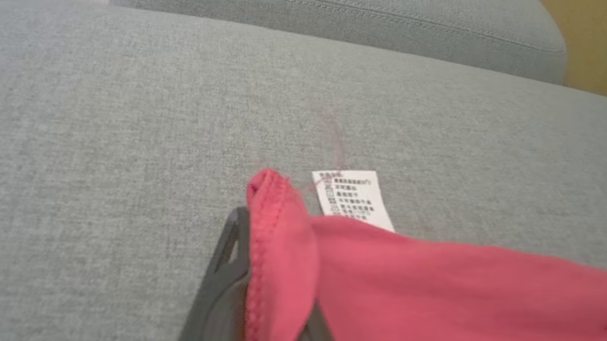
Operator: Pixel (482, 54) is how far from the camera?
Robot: 42.6 cm
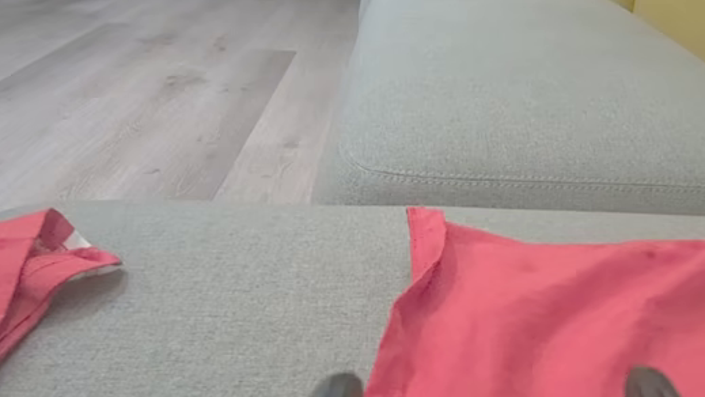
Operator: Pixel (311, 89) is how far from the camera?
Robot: 210.7 cm
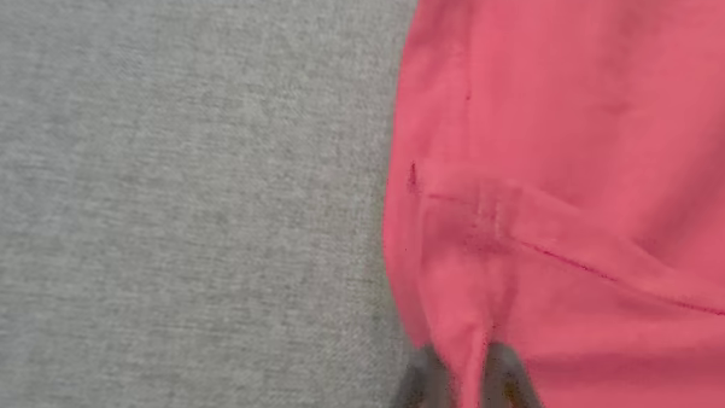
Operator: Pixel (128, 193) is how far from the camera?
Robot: 14.2 cm
